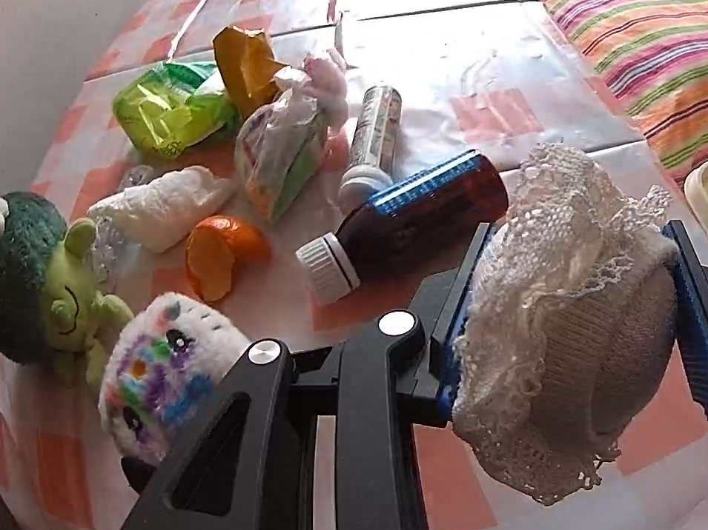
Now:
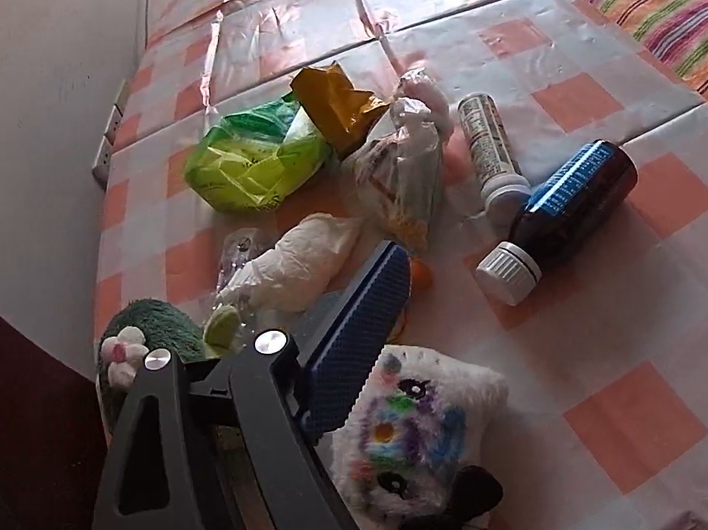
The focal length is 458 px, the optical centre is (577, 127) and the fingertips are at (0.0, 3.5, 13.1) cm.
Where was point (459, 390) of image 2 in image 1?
[217, 360]
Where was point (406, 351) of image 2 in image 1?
[196, 307]
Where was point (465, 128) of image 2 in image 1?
[359, 116]
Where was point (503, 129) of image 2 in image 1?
[395, 124]
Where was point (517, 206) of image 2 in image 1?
[361, 200]
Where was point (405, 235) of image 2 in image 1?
[258, 203]
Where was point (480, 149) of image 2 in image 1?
[358, 137]
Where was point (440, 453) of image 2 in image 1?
[175, 411]
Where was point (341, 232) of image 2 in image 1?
[213, 188]
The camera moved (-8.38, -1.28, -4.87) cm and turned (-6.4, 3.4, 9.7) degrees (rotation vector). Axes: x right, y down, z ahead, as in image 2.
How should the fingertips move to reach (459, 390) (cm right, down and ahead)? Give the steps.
In image 1: (217, 360)
Lens distortion: too large to triangulate
Depth ≈ 17.5 cm
Right of the camera ≈ -5.3 cm
Down from the camera ≈ 11.8 cm
Offset = (right, down, depth) − fingertips = (-5.3, 11.8, 17.5) − (0.0, 3.5, 13.1) = (-5.3, 8.3, 4.4) cm
Between the fingers? no
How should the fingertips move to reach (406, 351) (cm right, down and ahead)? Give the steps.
In image 1: (196, 307)
Lens distortion: too large to triangulate
Depth ≈ 18.5 cm
Right of the camera ≈ -8.0 cm
Down from the camera ≈ 10.6 cm
Offset = (right, down, depth) − fingertips = (-8.0, 10.6, 18.5) − (0.0, 3.5, 13.1) = (-8.0, 7.1, 5.4) cm
Between the fingers? no
